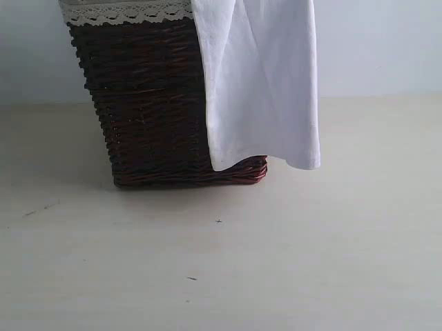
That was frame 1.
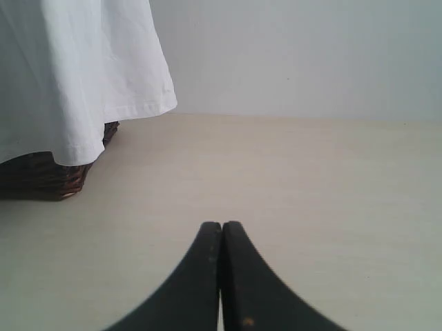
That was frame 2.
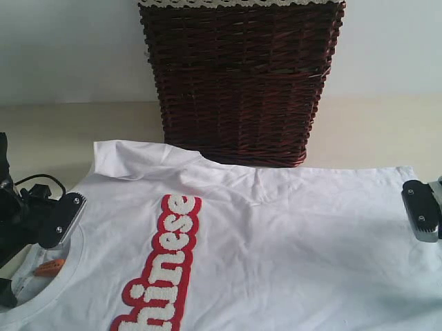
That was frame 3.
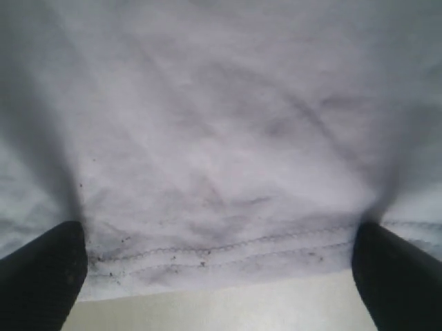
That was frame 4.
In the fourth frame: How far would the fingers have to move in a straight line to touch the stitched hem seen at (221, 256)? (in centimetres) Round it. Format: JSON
{"estimate_cm": 1}

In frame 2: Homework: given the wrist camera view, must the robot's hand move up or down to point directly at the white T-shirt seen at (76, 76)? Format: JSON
{"estimate": "up"}

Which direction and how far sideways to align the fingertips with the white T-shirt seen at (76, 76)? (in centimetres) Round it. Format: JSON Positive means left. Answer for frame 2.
{"left_cm": 13}

